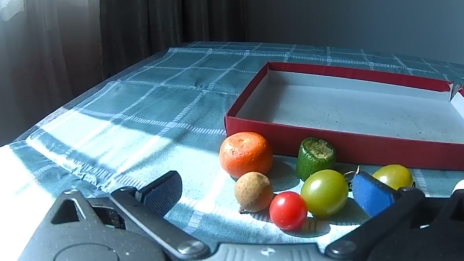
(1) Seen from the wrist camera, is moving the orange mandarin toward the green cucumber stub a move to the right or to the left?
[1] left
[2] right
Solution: [2]
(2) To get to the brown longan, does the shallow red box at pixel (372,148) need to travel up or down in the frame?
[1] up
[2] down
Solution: [2]
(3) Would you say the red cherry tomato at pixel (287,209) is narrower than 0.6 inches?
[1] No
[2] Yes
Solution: [1]
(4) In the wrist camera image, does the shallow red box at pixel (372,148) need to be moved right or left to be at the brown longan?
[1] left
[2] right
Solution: [1]
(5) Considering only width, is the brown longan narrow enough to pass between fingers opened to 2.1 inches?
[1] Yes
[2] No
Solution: [1]
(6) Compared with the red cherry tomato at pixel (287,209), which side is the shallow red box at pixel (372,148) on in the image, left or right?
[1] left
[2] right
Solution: [2]
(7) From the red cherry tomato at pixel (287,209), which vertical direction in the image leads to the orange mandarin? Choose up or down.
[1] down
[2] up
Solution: [2]
